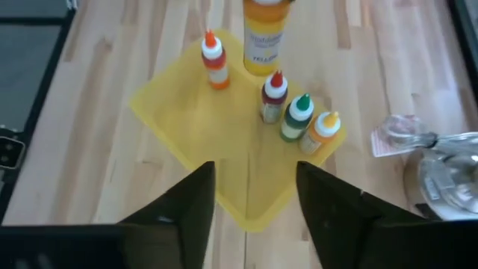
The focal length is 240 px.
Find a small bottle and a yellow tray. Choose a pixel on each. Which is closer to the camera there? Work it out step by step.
Small bottle: pixel (213, 49), depth ~ 32.8 cm
Yellow tray: pixel (205, 120), depth ~ 39.8 cm
Compare the depths: 32.8 < 39.8
Closer to the camera: small bottle
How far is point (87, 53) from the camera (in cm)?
45.4
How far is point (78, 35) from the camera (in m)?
0.469
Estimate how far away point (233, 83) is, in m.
0.419
